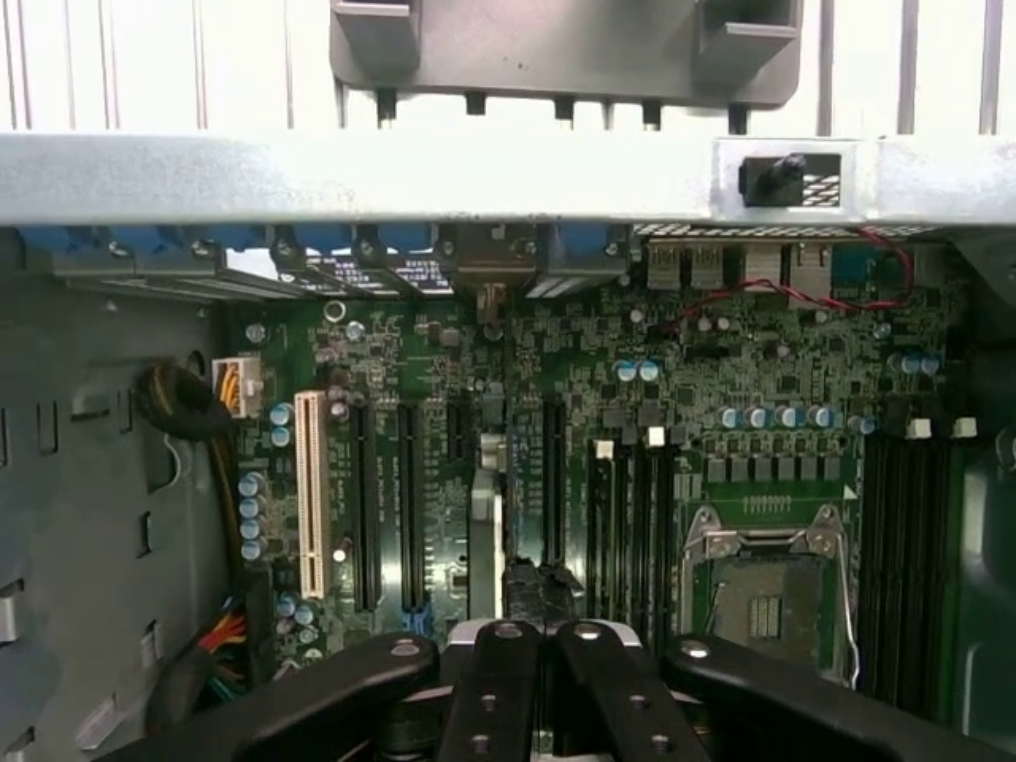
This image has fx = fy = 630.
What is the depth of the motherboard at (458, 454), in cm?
27.6
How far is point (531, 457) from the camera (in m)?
0.270
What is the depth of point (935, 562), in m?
0.279
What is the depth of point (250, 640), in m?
0.248
